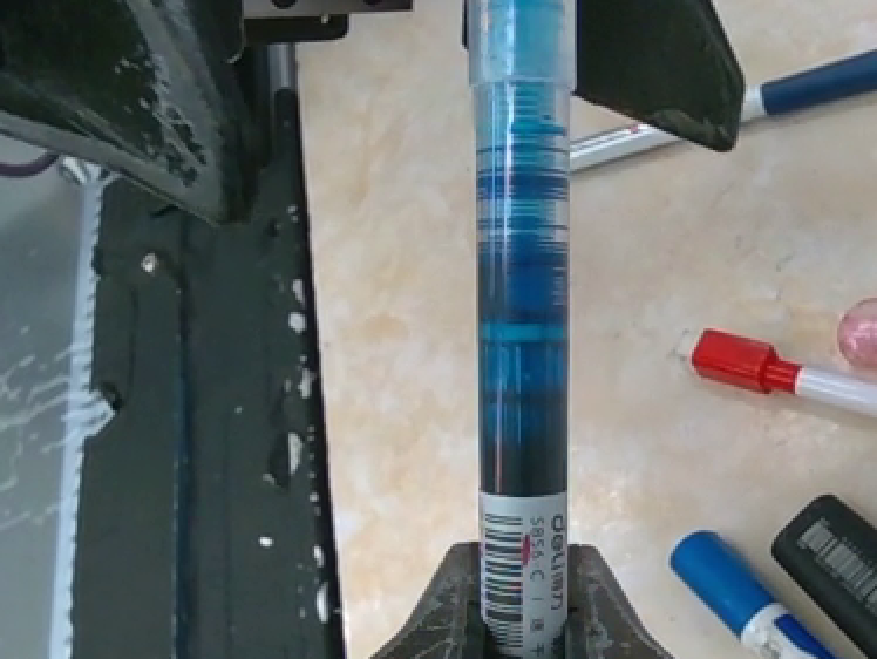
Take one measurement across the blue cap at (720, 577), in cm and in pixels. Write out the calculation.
Real size ≈ 2.8 cm
Opposite edges: (684, 540), (754, 613)
Apparent size = √((754 − 684)² + (613 − 540)²) = 101 px
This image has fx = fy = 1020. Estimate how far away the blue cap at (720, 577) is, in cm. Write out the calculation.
Depth = focal length × real size / apparent size = 1020 × 2.8 / 101 = 28.3 cm
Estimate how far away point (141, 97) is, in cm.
12.3
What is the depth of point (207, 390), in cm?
41.8
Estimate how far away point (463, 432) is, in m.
0.354
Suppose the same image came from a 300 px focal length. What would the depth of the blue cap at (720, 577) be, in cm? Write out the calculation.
Depth = focal length × real size / apparent size = 300 × 2.8 / 101 = 8.3 cm
